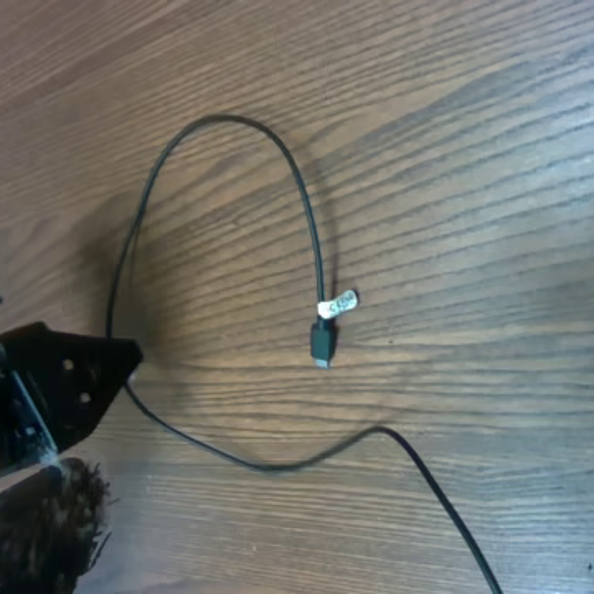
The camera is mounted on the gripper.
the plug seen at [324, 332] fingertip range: 20.8 cm
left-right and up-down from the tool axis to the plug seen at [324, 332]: left by 2.9 cm, then down by 7.3 cm
